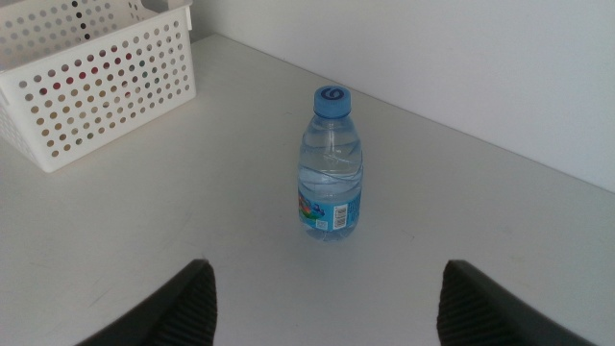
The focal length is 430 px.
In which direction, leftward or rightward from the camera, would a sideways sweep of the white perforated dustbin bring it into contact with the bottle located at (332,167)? Rightward
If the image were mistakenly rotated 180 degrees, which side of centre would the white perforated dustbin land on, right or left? Right
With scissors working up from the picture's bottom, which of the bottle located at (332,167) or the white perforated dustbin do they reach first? The bottle
